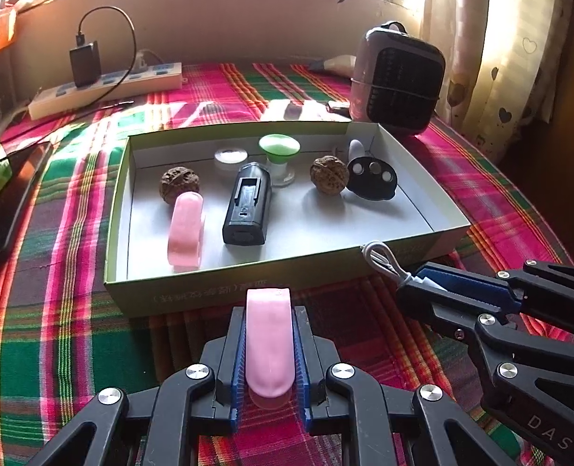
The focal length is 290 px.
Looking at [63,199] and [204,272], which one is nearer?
[204,272]

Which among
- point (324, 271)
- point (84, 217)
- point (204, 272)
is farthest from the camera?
point (84, 217)

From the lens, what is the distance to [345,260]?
6.24 inches

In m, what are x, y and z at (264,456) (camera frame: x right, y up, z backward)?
(-0.009, -0.105, -0.106)

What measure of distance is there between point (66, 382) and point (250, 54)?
60.0 cm

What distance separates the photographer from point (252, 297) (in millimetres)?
112

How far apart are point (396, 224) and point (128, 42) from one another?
0.55 m

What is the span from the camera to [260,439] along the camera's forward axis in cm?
11.2

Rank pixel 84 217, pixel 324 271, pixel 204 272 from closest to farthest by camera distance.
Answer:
pixel 204 272, pixel 324 271, pixel 84 217

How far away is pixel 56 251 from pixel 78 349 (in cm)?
8.0

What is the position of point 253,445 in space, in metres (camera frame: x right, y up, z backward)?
(-0.014, -0.100, -0.109)

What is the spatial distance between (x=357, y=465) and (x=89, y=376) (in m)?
0.14

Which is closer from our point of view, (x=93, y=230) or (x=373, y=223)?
(x=93, y=230)

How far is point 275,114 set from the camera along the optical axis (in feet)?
1.08

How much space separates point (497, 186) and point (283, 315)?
14.90 inches

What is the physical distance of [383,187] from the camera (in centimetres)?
23.3

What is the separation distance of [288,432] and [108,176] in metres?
0.24

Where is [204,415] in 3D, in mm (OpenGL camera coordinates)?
(-21, -48, -63)

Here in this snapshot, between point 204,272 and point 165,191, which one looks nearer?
point 204,272

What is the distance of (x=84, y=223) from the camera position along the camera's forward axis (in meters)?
0.18

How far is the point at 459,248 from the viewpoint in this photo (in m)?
0.22

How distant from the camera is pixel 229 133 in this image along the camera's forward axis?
0.766ft

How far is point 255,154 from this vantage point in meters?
0.26
